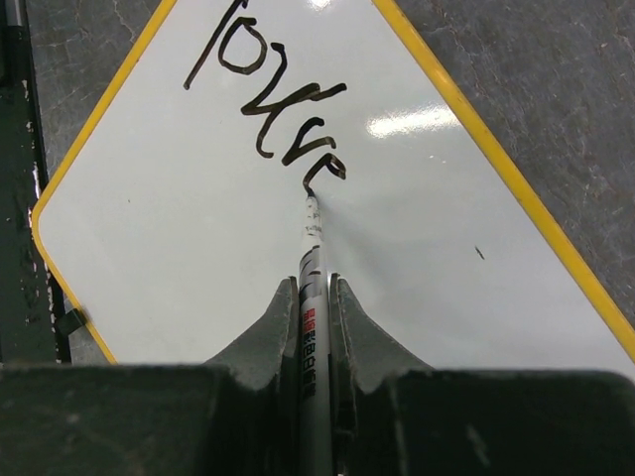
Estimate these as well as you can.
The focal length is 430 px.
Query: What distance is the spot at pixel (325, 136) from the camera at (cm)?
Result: 17.7cm
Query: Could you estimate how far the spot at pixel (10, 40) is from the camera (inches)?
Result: 13.6in
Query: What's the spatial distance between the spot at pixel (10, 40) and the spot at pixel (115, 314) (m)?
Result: 0.249m
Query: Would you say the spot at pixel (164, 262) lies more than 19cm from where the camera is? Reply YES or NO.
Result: YES
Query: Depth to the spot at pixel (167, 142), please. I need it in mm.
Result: 220mm
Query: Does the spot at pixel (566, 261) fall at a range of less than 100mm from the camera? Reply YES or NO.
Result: NO
